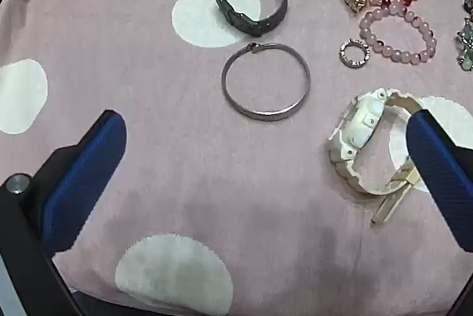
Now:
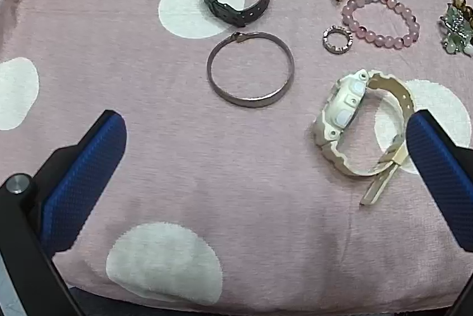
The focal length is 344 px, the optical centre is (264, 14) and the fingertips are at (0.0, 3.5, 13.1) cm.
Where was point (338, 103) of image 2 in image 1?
[356, 123]
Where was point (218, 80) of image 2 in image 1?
[232, 92]
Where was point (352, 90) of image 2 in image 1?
[370, 110]
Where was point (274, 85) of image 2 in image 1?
[289, 99]
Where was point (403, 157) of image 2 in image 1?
[416, 176]
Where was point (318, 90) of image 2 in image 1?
[334, 106]
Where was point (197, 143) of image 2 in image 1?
[209, 156]
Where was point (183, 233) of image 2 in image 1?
[194, 246]
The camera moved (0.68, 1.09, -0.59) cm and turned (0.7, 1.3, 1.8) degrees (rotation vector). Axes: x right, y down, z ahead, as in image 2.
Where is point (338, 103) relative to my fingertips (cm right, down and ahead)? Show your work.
Same point in image 1: (356, 123)
Lens distortion: too large to triangulate
Estimated depth ≈ 17.8 cm
Right of the camera ≈ 4.0 cm
Down from the camera ≈ 4.8 cm
From the fingertips = (right, down, depth) - fingertips = (4.0, 4.8, 17.8) - (0.0, 3.5, 13.1) = (4.0, 1.3, 4.7) cm
Between the fingers? no
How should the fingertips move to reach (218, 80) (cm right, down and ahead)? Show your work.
Same point in image 1: (232, 92)
Lens distortion: small
Corrected for the turn = (232, 92) rotated by (-0.7, -1.3, -1.8) degrees = (227, 98)
Disparity in y = 98 - 80 = 18 px
Pixels from centre = 98 - 14 = 84 px
Depth = (focal length × move down - pixels from centre × move ahead) / disparity = (344 × 1.09 - 84 × (-0.59)) / 18 = (374.96 - (-49.56)) / 18 = 424.52 / 18 = 23.6 cm
Right of the camera ≈ -3.3 cm
Down from the camera ≈ 4.6 cm
From the fingertips = (right, down, depth) - fingertips = (-3.3, 4.6, 23.6) - (0.0, 3.5, 13.1) = (-3.3, 1.1, 10.5) cm
Between the fingers? no
